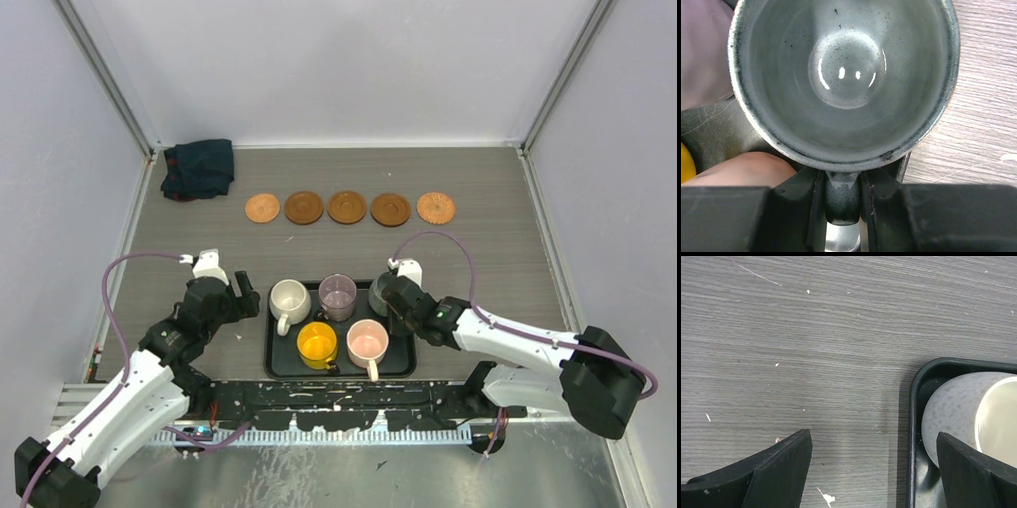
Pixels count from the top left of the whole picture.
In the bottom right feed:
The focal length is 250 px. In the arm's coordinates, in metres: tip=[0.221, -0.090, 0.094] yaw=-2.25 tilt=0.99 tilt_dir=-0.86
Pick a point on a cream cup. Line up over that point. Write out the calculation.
Cream cup: at (971, 419)
Going straight down, the gripper lands at: (850, 432)
Error right in the picture ~ 0.065 m
Error up in the picture ~ 0.012 m
Picture right, in the arm's axes = (cos(yaw), sin(yaw)) = (cos(-2.25), sin(-2.25)) = (-0.628, -0.778)
Picture up, in the arm's axes = (-sin(yaw), cos(yaw)) = (0.778, -0.628)
Move = error right * picture right + error up * picture up = 0.065 * (-0.628, -0.778) + 0.012 * (0.778, -0.628) = (-0.031, -0.058) m
Target = tip + move = (0.221, -0.090) + (-0.031, -0.058) = (0.190, -0.148) m
Length of the move = sqrt((-0.031)**2 + (-0.058)**2) = 0.066 m
Lined up before moving (within 0.02 m)? 0.066 >= 0.02, so no
